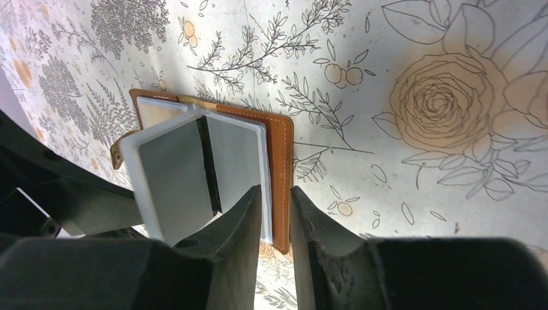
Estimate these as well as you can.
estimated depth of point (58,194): 17.7 centimetres
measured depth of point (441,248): 3.2 centimetres
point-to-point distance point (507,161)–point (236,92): 14.1 centimetres
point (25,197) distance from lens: 18.4 centimetres
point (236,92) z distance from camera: 17.7 centimetres
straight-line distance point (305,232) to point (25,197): 20.2 centimetres
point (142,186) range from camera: 16.8 centimetres
